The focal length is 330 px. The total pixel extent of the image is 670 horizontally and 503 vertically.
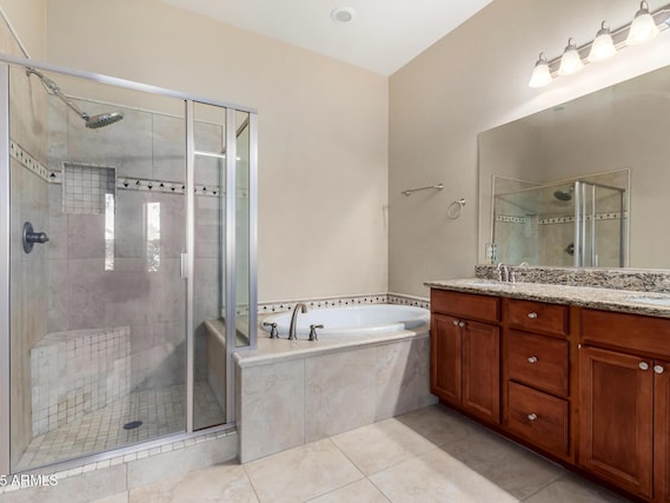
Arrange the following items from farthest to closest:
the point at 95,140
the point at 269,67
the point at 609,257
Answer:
1. the point at 269,67
2. the point at 95,140
3. the point at 609,257

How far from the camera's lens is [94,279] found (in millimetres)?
2151

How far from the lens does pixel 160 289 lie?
2192 mm

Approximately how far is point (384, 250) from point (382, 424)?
175 centimetres

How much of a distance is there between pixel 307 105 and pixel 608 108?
7.19 ft

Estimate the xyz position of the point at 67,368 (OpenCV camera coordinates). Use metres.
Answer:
(-1.46, 0.64, 1.88)

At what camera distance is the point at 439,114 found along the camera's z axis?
2.81 meters

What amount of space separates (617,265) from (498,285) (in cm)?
60

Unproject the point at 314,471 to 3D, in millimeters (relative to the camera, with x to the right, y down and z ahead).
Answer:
(-94, 1076, 1618)

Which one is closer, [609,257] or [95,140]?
[609,257]

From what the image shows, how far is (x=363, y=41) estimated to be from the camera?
2818 millimetres

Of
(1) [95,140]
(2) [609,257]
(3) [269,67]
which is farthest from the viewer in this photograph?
(3) [269,67]

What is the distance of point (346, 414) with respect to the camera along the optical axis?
1.96 metres

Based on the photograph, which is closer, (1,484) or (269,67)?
(1,484)

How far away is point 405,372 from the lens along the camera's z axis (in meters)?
2.16

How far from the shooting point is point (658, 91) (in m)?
1.58

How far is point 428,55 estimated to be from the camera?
291 cm

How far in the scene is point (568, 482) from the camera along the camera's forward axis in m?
1.47

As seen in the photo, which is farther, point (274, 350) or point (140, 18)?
point (140, 18)

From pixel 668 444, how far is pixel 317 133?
115 inches

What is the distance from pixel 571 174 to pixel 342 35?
6.81 ft

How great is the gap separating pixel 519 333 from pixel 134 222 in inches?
94.8

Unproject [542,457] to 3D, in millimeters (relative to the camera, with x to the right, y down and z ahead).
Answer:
(1077, 1069, 1657)
